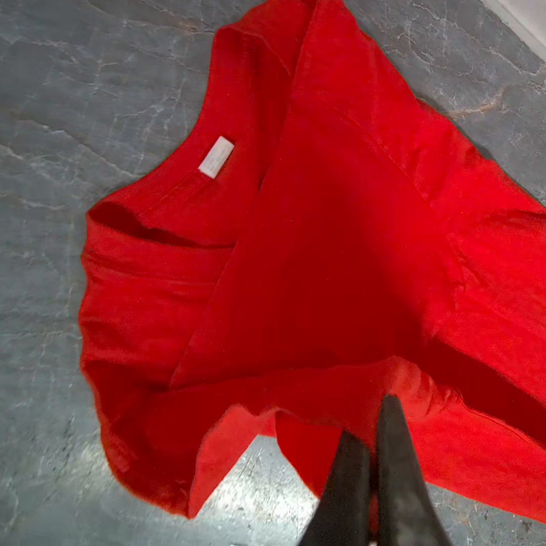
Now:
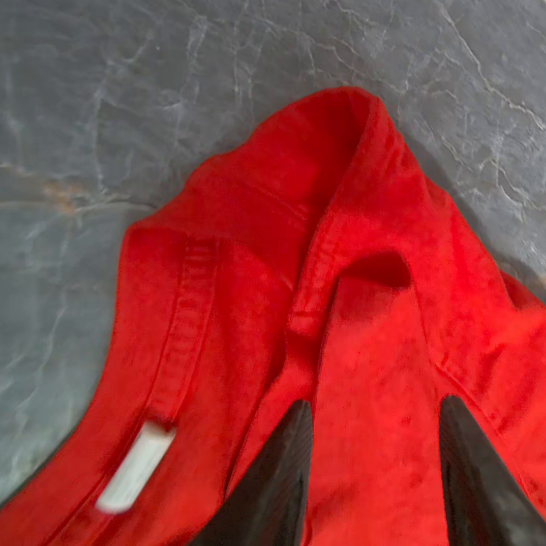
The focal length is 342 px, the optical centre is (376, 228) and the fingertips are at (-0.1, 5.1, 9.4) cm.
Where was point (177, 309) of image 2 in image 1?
[236, 78]
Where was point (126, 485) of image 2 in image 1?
[211, 162]
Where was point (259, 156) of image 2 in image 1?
[273, 8]
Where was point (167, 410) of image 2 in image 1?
[231, 132]
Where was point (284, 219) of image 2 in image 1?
[285, 39]
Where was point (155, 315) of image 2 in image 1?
[226, 80]
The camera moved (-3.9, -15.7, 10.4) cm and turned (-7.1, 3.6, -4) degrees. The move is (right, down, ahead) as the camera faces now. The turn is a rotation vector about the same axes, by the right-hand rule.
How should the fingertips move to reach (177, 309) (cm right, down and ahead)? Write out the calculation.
Match in image 1: (236, 78)
Lens distortion: small, but non-square pixels can throw off triangulation
Estimated depth ≈ 11.2 cm
Right of the camera ≈ -6.5 cm
Down from the camera ≈ 2.5 cm
Offset = (right, down, depth) - fingertips = (-6.5, 2.5, 11.2) - (-0.1, 5.1, 9.4) = (-6.4, -2.6, 1.8) cm
Would closing now pinch that exact spot? no
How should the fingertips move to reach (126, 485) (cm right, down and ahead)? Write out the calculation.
Match in image 1: (211, 162)
Lens distortion: small
Without the rotation = (211, 162) rotated by (7.1, -3.6, 4) degrees = (184, 101)
Parallax in y = 101 - 485 = -384 px
Pixels from centre = 101 - 228 = -127 px
Depth = (focal length × move down - pixels from centre × move ahead) / parallax = (342 × (-15.7) - (-127) × 10.4) / (-384) = (-5369.4 - (-1320.8)) / (-384) = -4048.6 / (-384) = 10.5 cm
Right of the camera ≈ -7.7 cm
Down from the camera ≈ 7.4 cm
Offset = (right, down, depth) - fingertips = (-7.7, 7.4, 10.5) - (-0.1, 5.1, 9.4) = (-7.6, 2.3, 1.1) cm
Would closing now pinch that exact spot? no
